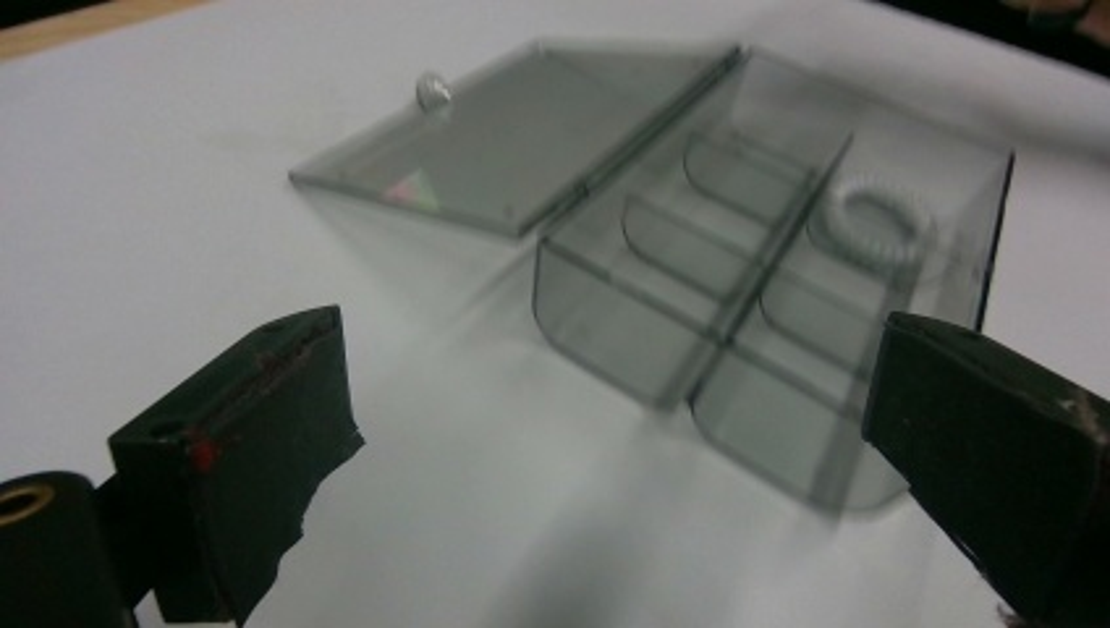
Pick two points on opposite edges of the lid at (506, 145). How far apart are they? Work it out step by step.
True size ≈ 16.4 cm
Edges: (345, 193), (711, 86)
Size in pixels = √((711 − 345)² + (193 − 86)²) = 381 px
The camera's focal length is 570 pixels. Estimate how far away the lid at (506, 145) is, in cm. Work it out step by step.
Depth = focal length × true size / size in pixels = 570 × 16.4 / 381 = 24.5 cm
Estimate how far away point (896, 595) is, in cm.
15.7
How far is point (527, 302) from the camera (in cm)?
21.2
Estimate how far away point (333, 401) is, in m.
0.086
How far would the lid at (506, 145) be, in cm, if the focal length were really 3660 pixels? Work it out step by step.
Depth = focal length × true size / size in pixels = 3660 × 16.4 / 381 = 157.5 cm
